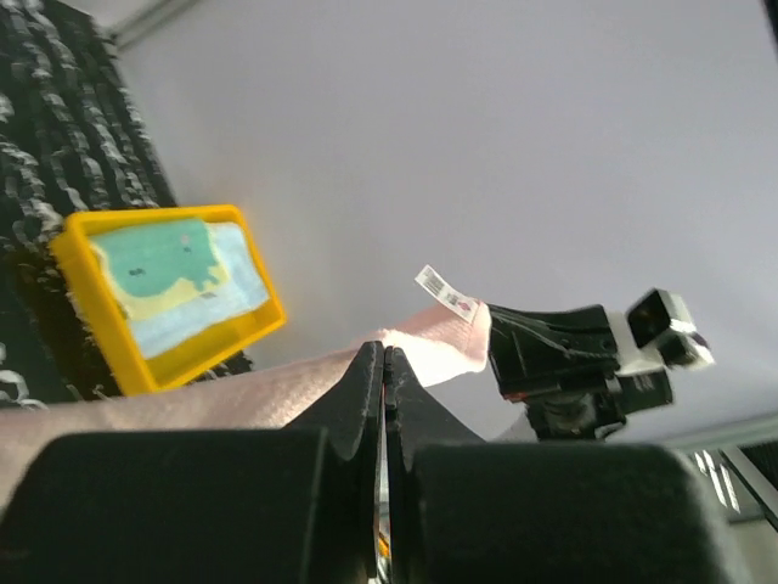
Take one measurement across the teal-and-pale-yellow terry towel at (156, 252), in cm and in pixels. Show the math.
True span ~ 12.6 cm
Endpoints: (144, 224), (179, 305)
Span in pixels = sqrt((179 - 144)**2 + (305 - 224)**2) = 88 px
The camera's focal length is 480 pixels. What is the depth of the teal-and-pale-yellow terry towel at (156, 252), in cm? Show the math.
Distance = focal length * true span / span in pixels = 480 * 12.6 / 88 = 68.7 cm
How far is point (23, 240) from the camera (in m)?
0.559
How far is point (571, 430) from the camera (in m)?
0.460
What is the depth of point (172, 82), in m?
0.878
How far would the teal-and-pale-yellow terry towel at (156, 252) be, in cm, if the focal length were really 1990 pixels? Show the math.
Distance = focal length * true span / span in pixels = 1990 * 12.6 / 88 = 284.9 cm
